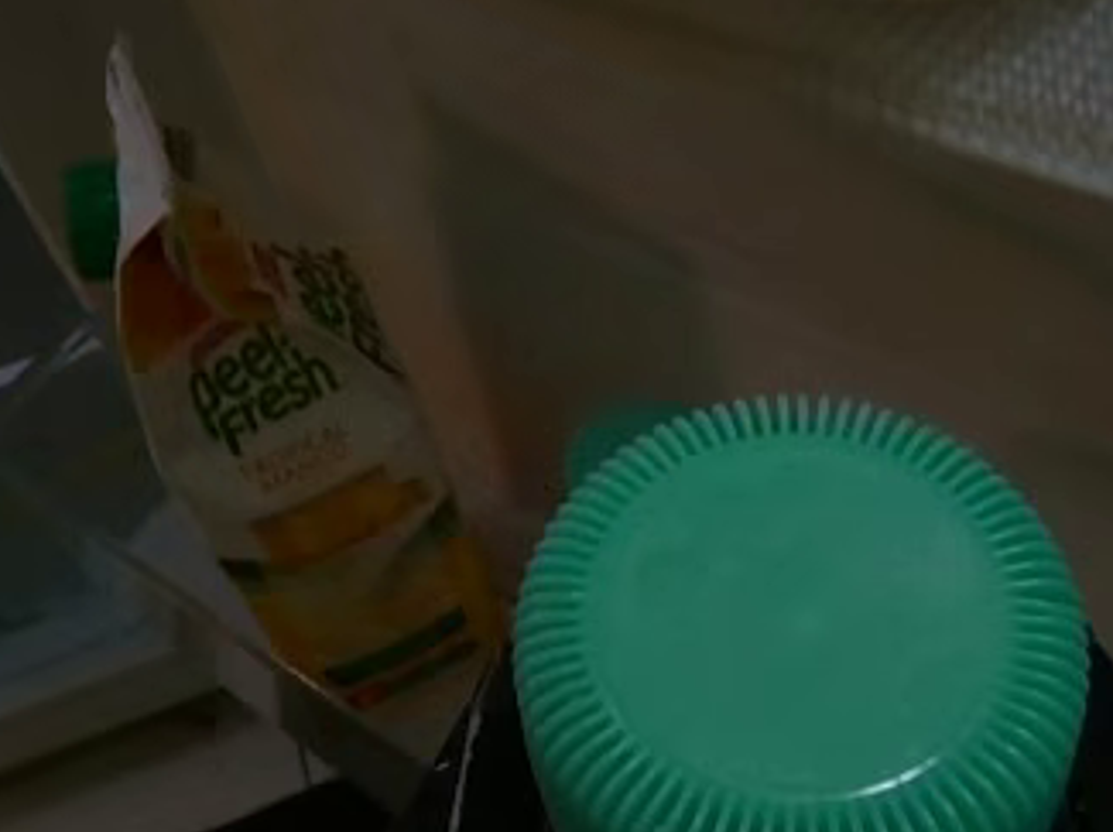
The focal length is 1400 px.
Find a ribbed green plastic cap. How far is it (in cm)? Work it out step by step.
Pixel: (803, 638)
Opposite edges: (518, 691), (1083, 691)
Span in pixels = 1083 - 518 = 565 px
True span ≈ 2.8 cm
Distance from the camera = focal length × true span / span in pixels = 1400 × 2.8 / 565 = 6.9 cm
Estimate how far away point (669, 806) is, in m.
0.065
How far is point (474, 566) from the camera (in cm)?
28.1
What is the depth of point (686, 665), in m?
0.069
